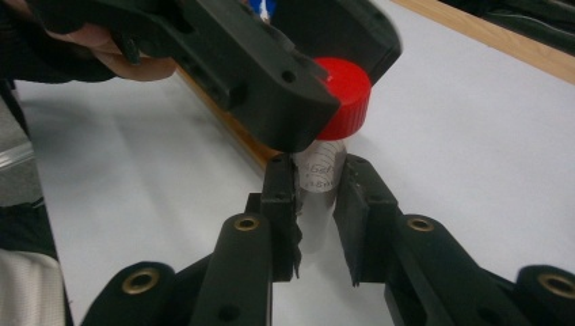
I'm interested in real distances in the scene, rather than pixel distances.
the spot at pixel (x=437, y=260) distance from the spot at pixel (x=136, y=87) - 36.4 cm
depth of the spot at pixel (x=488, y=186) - 24.5 cm
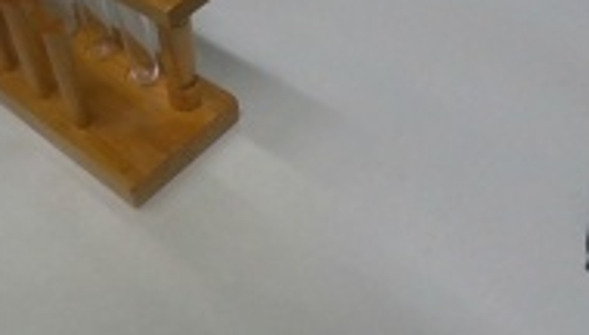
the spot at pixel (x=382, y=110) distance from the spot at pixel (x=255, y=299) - 11.4 cm
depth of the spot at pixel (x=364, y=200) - 29.0 cm
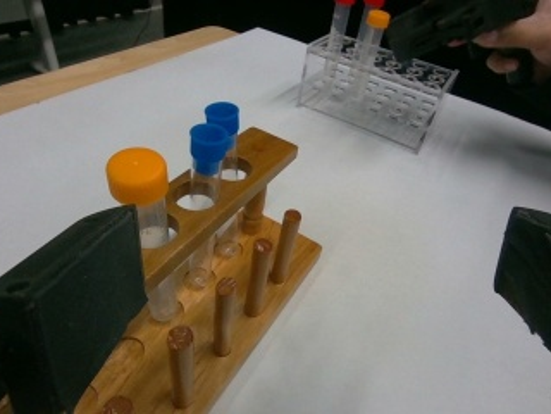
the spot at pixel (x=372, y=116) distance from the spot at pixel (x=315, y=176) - 14.2 cm
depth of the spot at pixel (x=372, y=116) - 44.2 cm
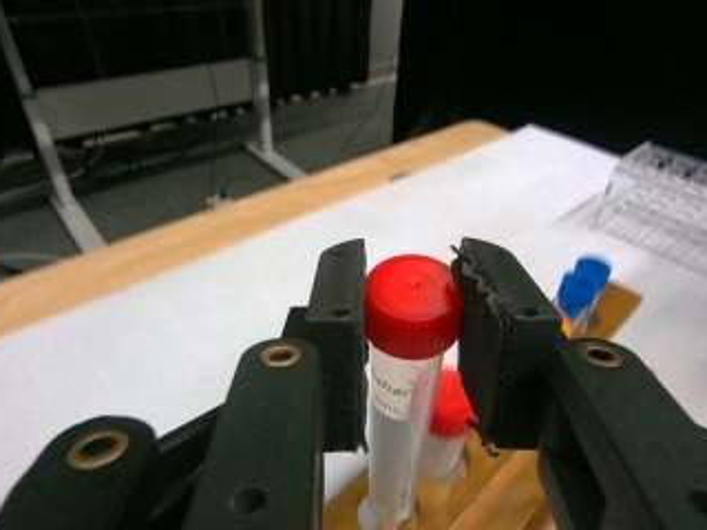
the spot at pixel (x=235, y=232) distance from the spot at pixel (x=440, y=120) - 129.9 cm
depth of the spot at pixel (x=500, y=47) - 133.2 cm
